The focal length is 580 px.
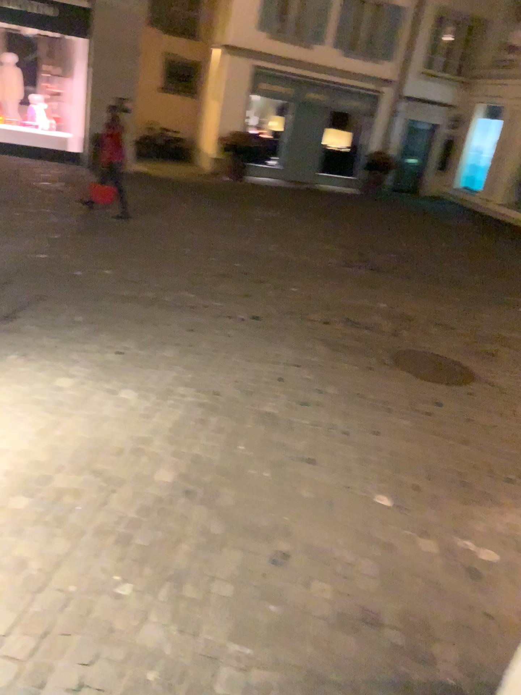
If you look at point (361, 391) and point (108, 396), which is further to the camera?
point (361, 391)

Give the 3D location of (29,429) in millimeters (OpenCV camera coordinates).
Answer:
(-1238, 480, 3107)

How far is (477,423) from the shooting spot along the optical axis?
13.9 ft

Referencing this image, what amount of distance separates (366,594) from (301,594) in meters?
0.28

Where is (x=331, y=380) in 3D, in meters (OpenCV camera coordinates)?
(0.56, 0.31, 4.48)

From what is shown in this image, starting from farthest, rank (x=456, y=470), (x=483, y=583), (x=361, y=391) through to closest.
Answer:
(x=361, y=391), (x=456, y=470), (x=483, y=583)

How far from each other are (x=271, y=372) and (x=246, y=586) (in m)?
2.22

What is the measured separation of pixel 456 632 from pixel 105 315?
11.8ft

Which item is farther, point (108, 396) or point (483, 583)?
point (108, 396)

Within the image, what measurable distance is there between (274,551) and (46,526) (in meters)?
0.99

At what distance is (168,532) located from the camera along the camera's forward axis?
8.38 feet

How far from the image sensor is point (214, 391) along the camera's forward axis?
397cm

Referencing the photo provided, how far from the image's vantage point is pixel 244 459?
10.6 ft

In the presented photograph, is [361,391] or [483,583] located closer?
[483,583]

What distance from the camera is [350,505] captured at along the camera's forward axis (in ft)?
9.82

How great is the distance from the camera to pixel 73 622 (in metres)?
2.02

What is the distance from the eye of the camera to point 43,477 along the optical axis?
2.75m

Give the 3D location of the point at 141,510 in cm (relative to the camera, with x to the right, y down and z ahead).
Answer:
(-55, 79, 266)

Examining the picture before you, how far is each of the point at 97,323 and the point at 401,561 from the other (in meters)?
3.05

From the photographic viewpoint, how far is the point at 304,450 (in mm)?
3438

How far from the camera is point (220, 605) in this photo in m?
2.22

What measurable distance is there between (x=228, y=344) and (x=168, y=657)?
118 inches

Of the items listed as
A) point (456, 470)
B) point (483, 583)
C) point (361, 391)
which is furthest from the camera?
point (361, 391)
